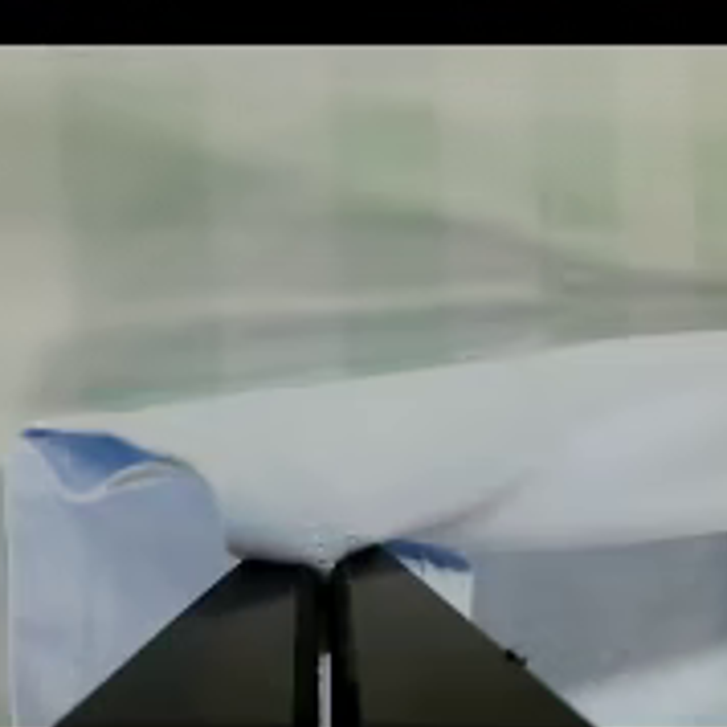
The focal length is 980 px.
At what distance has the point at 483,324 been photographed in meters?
0.310

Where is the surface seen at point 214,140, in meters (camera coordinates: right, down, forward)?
(-0.040, -0.059, 0.263)

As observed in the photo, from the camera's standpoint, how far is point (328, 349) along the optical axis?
0.280m

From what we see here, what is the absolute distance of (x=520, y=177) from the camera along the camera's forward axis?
12.62 inches

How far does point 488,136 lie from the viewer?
1.030 feet

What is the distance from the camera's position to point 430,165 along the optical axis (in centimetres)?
30.1

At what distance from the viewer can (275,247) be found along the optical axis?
272 mm

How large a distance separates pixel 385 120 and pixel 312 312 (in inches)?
2.49

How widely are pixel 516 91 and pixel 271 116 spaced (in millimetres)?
91

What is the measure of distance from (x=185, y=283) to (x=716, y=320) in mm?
212

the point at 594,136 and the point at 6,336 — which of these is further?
the point at 594,136

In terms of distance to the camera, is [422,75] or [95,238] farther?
[422,75]

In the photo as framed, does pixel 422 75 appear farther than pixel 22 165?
Yes

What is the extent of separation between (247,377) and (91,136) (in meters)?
0.073

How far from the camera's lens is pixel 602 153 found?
0.341m

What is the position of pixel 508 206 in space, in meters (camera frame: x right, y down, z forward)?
(0.046, -0.050, 0.317)

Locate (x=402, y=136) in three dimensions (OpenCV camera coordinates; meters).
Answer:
(0.012, -0.068, 0.297)

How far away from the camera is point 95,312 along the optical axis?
0.244m

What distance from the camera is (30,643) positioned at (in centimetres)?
23.1

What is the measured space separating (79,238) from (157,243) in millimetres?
20

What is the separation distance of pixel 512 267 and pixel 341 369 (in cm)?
7.2
